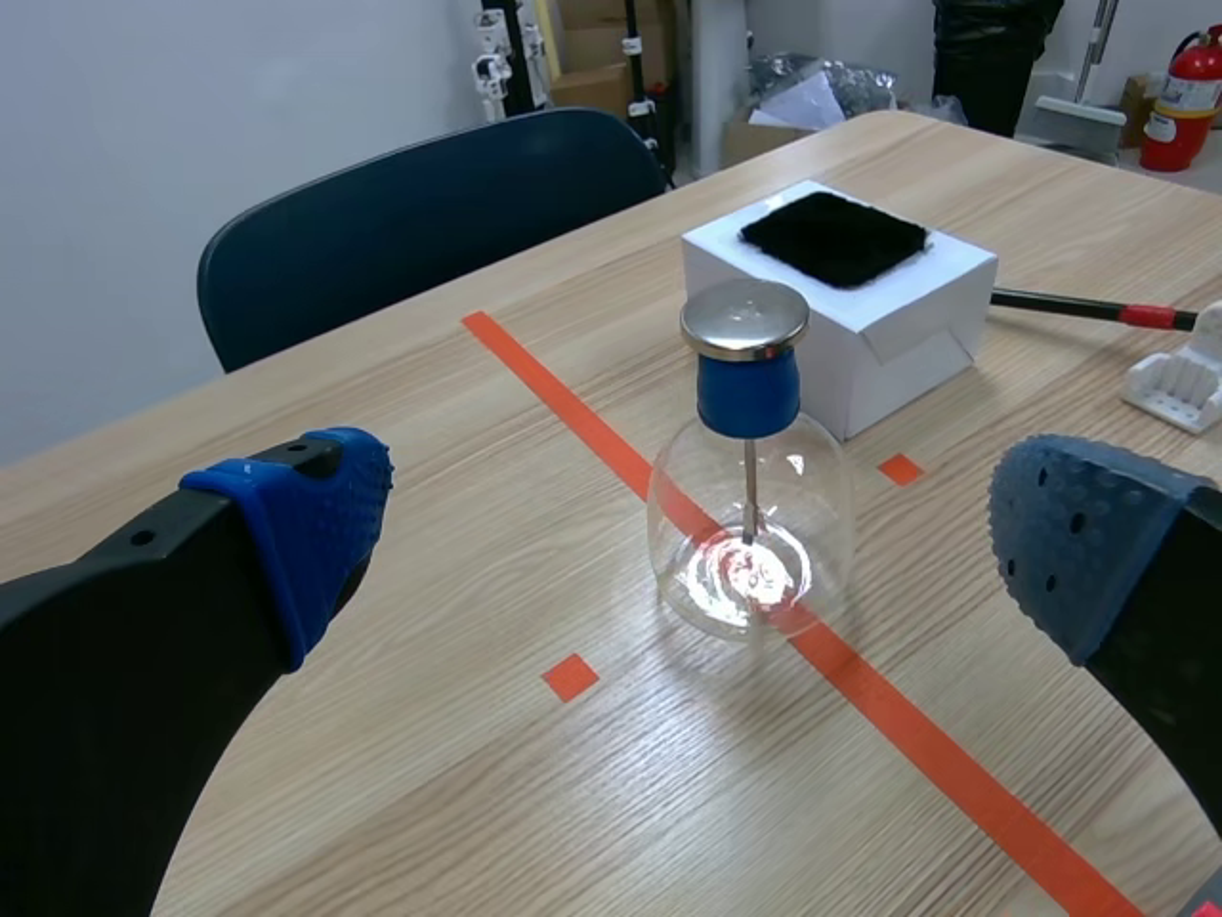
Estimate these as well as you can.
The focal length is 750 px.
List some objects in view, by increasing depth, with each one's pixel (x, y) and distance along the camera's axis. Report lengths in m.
clear glass jar: [726, 583], 0.315 m
white box: [871, 350], 0.407 m
black rod: [1165, 318], 0.447 m
dark blue chair: [302, 264], 0.628 m
white plastic part: [491, 73], 1.671 m
white plastic part: [535, 48], 1.859 m
red fire extinguisher: [1186, 109], 2.085 m
black trash bag: [986, 50], 2.115 m
cardboard box: [606, 88], 2.146 m
cardboard box: [1140, 92], 2.208 m
cardboard box: [594, 33], 2.255 m
cardboard box: [743, 142], 2.303 m

